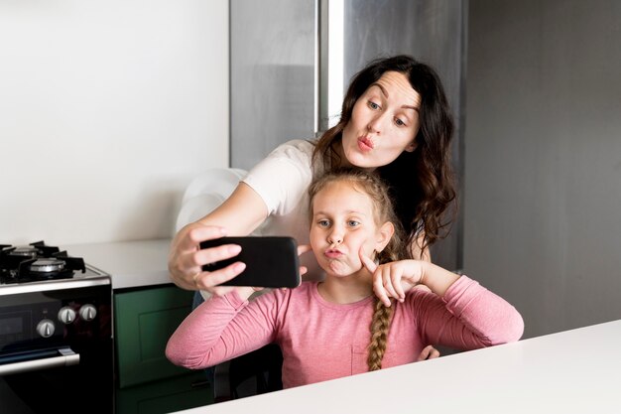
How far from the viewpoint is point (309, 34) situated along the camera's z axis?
1.83 metres

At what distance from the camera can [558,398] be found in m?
0.79

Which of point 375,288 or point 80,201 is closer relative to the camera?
point 375,288

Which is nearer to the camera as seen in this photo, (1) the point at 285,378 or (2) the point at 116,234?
(1) the point at 285,378

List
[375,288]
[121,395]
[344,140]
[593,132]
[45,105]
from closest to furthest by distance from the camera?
[375,288] → [344,140] → [121,395] → [45,105] → [593,132]

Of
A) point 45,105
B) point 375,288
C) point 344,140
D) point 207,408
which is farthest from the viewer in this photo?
point 45,105

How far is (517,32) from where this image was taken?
3.02 metres

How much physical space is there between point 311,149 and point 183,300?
0.56 m

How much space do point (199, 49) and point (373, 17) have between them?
0.70 meters

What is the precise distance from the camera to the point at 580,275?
2.76m

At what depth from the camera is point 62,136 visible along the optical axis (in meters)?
2.10

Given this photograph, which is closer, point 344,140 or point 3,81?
point 344,140

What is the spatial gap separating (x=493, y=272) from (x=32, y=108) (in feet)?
6.70

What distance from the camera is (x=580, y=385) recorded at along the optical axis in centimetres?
83

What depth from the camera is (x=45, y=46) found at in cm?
204

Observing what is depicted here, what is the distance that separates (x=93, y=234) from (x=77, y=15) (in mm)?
652

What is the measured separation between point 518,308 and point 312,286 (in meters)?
1.88

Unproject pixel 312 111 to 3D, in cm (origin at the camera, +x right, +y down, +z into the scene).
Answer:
(1, -24, 183)

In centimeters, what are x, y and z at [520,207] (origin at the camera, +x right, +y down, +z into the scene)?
(89, 0, 303)

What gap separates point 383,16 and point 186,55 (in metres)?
0.72

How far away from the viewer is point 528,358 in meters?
0.93

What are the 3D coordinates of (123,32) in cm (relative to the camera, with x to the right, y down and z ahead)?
(-57, -53, 216)

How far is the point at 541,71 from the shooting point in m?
2.92
